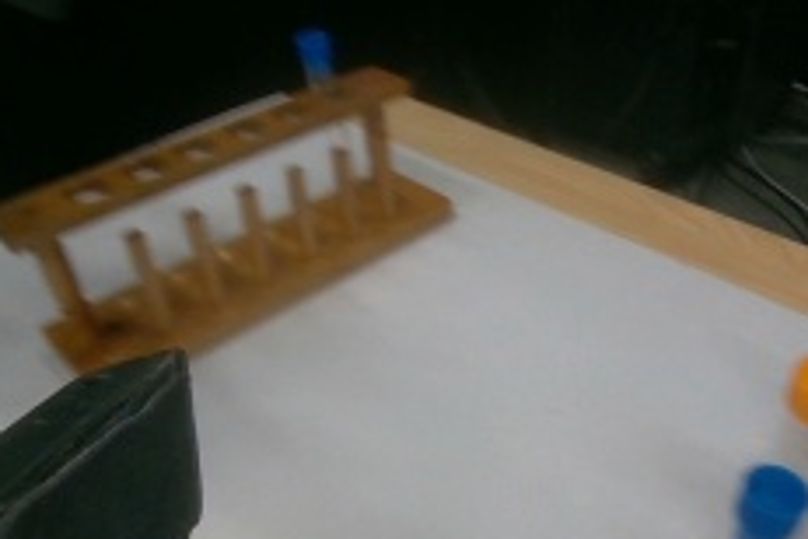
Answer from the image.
Prompt: I'm wondering whether the wooden tube rack is less wide than 5.3 centimeters. (yes/no)
Response: No

Prompt: Check the length of the wooden tube rack. Round it. Use a full sentence.
Response: Along its longest axis, the wooden tube rack measures 19 centimeters.

Prompt: distance from the wooden tube rack near (x=187, y=302) to the blue cap near (x=774, y=498)? Round it. Use a full sentence.
Response: As the crow flies, the wooden tube rack near (x=187, y=302) to the blue cap near (x=774, y=498) is 33 centimeters.

